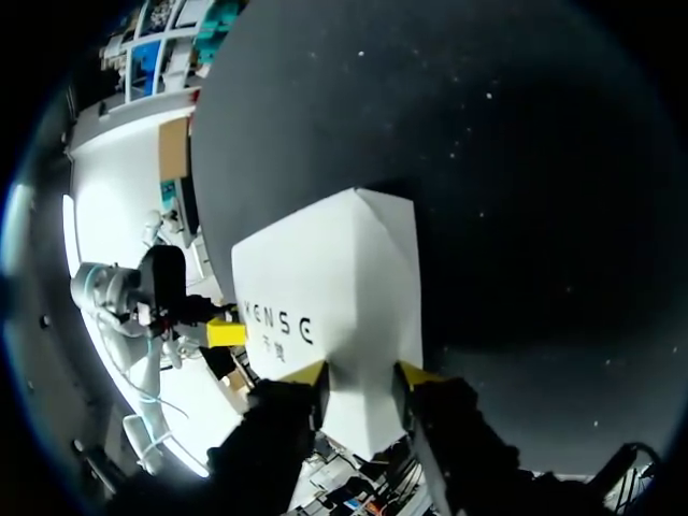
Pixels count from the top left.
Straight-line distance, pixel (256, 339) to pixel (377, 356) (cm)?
14.4 centimeters
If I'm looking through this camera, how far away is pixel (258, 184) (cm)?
22.2 centimeters
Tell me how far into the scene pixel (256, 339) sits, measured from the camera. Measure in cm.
19.6 centimeters
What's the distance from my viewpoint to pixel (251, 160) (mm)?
218 millimeters
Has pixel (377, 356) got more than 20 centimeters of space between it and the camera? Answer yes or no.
no
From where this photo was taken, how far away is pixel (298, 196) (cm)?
17.8 centimeters
